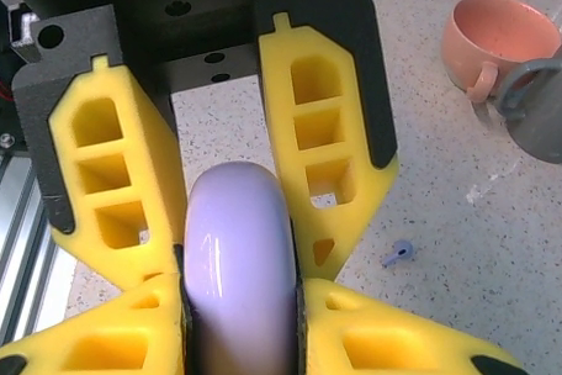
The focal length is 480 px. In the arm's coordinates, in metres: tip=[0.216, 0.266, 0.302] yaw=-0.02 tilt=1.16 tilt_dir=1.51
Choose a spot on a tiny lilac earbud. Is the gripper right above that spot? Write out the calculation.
Tiny lilac earbud: at (398, 252)
Going straight down, the gripper lands at: (245, 305)
Gap right in the image: about 0.160 m
Gap up in the image: about 0.150 m
Image right, in the arm's axes = (cos(yaw), sin(yaw)) = (cos(-0.02), sin(-0.02)) = (1.000, -0.020)
Image up, in the arm's axes = (-sin(yaw), cos(yaw)) = (0.020, 1.000)
Move = gap right * image right + gap up * image up = 0.160 * (1.000, -0.020) + 0.150 * (0.020, 1.000) = (0.163, 0.147) m
New position = tip + move = (0.216, 0.266) + (0.163, 0.147) = (0.379, 0.413) m
Distance to move = sqrt(0.163^2 + 0.147^2) = 0.219 m
Lined up (within 0.02 m)? 0.219 >= 0.02, so no
